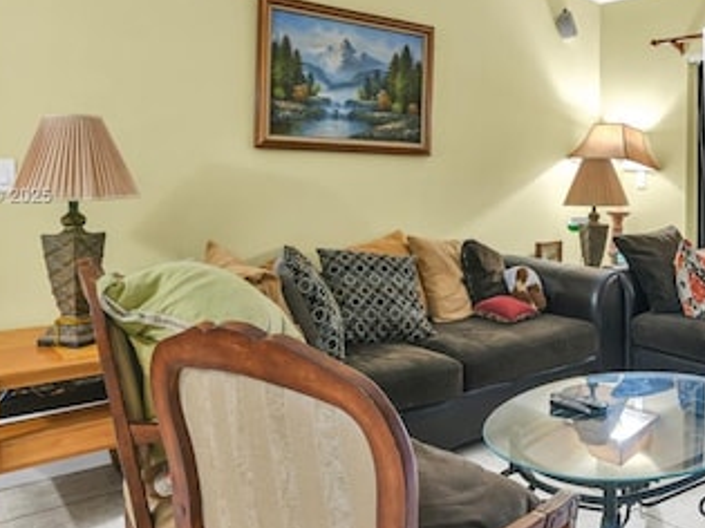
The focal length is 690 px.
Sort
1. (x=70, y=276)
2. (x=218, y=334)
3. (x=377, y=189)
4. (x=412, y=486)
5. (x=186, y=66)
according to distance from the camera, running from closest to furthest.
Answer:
(x=412, y=486), (x=218, y=334), (x=70, y=276), (x=186, y=66), (x=377, y=189)

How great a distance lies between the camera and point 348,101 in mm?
3628

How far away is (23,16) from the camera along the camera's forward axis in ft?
9.46

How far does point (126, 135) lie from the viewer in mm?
3126

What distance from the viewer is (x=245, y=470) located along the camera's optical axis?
3.71 feet

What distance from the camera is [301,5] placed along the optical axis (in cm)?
341

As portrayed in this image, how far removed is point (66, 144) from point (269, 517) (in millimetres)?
1829

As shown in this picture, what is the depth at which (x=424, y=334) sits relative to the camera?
318cm

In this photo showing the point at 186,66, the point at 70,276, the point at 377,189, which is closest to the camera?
the point at 70,276

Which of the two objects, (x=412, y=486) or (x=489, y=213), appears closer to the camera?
(x=412, y=486)

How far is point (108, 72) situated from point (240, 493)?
236cm

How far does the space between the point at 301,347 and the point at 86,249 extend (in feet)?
6.36

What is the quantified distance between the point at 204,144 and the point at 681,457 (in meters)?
2.40

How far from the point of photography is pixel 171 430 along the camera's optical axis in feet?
4.06

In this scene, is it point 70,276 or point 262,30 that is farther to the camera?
point 262,30

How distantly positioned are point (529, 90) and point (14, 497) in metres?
3.36

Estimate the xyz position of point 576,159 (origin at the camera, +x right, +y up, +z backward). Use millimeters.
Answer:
(1546, 716, -4552)

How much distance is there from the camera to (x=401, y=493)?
897mm

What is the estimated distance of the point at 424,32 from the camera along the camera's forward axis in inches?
149

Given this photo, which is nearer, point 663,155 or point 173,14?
point 173,14

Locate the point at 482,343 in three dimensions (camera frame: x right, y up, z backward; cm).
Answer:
(59, -35, -308)

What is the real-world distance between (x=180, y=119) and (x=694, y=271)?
8.56 ft

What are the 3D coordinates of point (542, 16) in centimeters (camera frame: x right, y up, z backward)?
(125, 162, -428)
